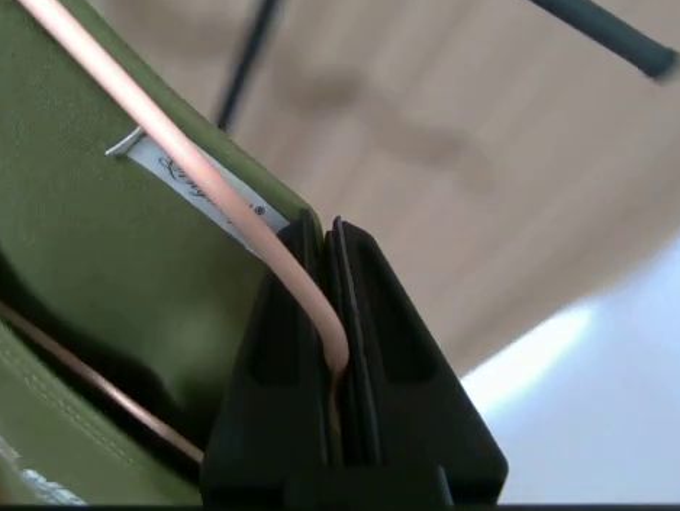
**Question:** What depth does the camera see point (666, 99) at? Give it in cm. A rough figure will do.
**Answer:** 71 centimeters

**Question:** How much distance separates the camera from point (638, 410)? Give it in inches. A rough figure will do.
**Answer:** 32 inches

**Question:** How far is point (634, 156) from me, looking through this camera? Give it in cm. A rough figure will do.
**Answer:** 77 centimeters

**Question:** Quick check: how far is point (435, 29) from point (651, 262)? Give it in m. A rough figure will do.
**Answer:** 0.56 meters

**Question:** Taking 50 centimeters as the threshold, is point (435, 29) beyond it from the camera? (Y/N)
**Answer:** Y

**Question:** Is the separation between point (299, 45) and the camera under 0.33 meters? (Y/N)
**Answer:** N

